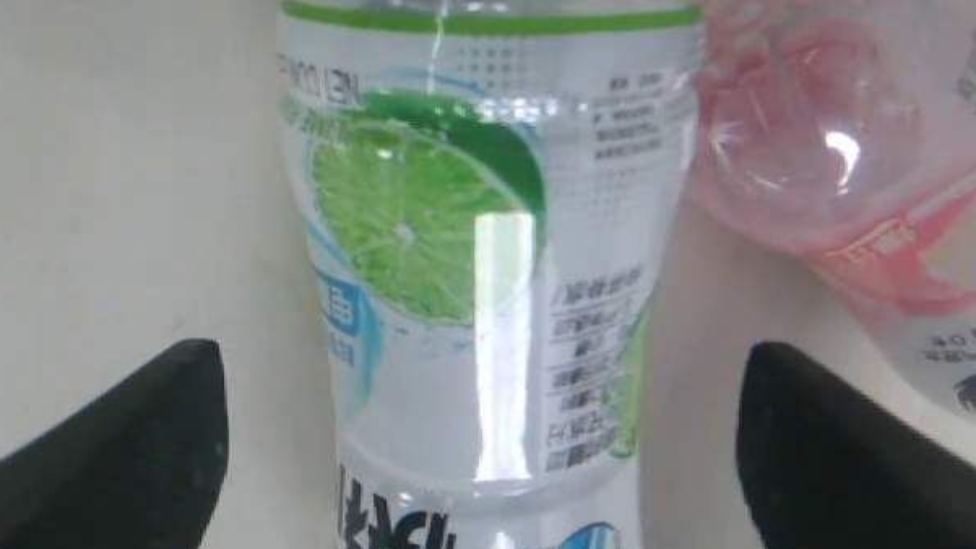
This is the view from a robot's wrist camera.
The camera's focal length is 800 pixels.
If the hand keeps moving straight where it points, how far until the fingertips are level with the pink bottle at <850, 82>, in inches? 1.6 in
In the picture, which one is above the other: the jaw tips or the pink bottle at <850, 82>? the pink bottle at <850, 82>
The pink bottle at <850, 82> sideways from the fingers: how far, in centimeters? right 6.8 cm
